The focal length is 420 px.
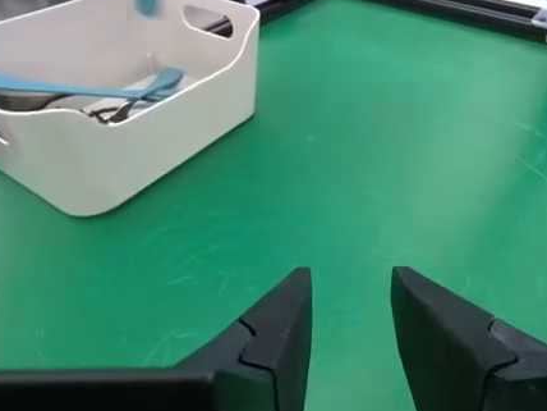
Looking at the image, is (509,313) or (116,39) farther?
(116,39)

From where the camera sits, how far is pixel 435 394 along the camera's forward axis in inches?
2.95

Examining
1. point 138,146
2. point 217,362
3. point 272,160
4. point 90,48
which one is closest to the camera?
point 217,362

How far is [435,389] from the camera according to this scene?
75 millimetres

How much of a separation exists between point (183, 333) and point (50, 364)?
6.3 cm

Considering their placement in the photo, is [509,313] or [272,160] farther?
[272,160]

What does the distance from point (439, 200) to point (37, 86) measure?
0.292 meters

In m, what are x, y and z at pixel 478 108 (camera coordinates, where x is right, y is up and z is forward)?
(0.188, 0.089, 0.362)

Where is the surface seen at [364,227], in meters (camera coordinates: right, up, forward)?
(0.060, -0.014, 0.263)

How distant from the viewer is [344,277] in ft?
0.770

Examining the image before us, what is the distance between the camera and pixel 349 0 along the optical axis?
577 millimetres

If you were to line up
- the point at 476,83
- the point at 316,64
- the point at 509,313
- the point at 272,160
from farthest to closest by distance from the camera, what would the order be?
1. the point at 316,64
2. the point at 476,83
3. the point at 272,160
4. the point at 509,313

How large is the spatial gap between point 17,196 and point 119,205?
2.88 inches

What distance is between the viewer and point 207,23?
1.249 ft

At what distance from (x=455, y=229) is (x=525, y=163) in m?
0.103

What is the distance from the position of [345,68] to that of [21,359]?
363mm

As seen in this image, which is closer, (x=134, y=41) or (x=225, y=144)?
(x=225, y=144)

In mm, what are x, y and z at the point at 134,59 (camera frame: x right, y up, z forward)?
(-127, 135, 401)

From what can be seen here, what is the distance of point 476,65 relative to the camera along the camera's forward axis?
1.390 ft

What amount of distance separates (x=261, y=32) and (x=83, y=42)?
8.42 inches

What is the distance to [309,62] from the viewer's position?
0.440 meters

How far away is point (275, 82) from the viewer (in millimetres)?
409

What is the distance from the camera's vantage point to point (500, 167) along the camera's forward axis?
0.984 feet
